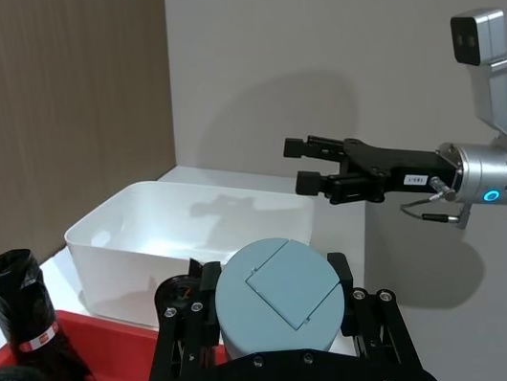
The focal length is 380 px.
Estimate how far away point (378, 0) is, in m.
0.764
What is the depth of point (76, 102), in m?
0.639
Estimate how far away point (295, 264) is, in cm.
16.1
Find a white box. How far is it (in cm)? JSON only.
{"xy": [136, 242], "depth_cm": 60.9}
